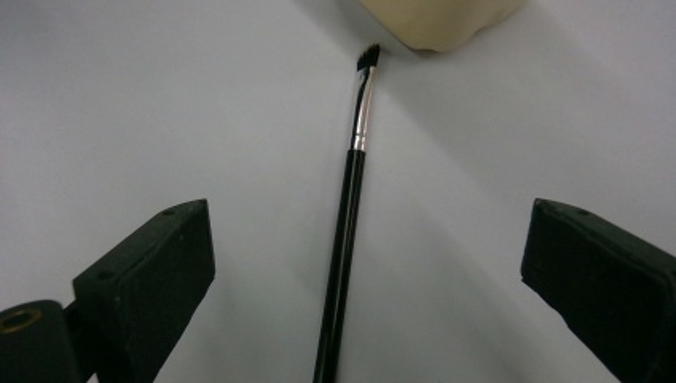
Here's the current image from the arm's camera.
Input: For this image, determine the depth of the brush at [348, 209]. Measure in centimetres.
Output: 13.3 centimetres
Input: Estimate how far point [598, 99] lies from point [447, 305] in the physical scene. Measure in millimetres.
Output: 115 millimetres
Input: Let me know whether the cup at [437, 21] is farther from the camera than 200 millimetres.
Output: no
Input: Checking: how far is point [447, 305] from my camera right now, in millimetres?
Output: 125 millimetres
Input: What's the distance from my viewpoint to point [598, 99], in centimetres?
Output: 15.3 centimetres
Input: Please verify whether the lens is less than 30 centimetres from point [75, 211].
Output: yes
